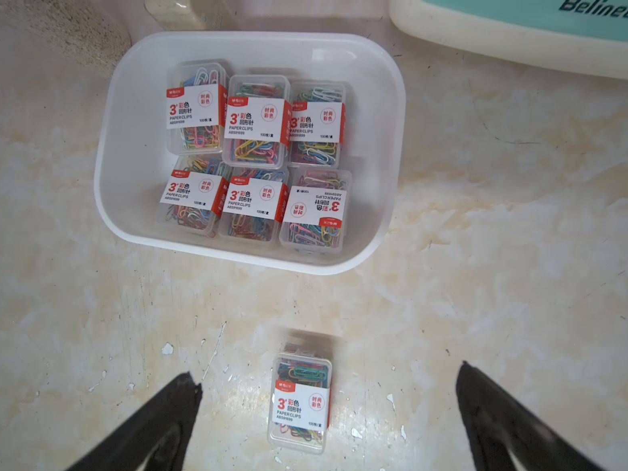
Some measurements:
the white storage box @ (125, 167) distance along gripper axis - 7.2 in
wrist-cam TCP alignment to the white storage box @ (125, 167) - 7.4 in left, 1.1 in up
